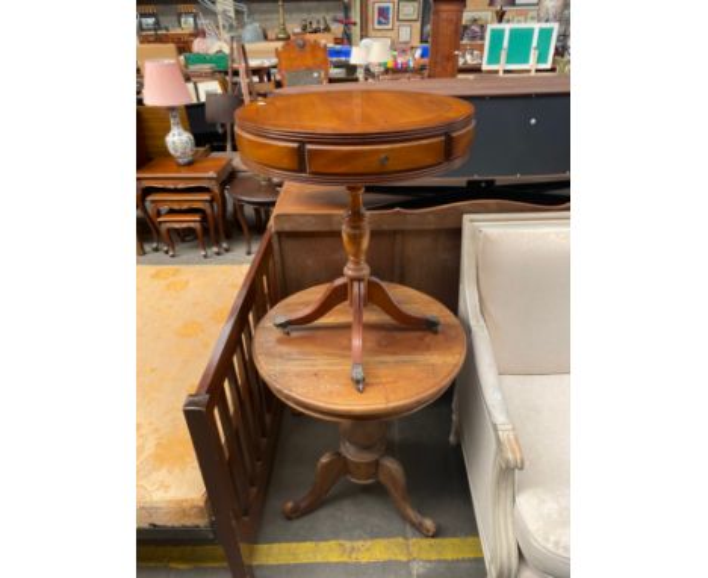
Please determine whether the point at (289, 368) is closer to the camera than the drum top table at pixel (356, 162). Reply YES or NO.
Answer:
NO
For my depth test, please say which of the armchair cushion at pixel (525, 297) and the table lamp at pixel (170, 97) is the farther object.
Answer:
table lamp
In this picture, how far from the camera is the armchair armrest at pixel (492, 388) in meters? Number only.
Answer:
1.41
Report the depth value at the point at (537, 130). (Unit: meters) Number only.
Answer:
1.86
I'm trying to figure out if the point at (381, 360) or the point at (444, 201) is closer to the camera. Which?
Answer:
point at (381, 360)
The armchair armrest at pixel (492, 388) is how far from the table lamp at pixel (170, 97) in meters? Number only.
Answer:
2.51
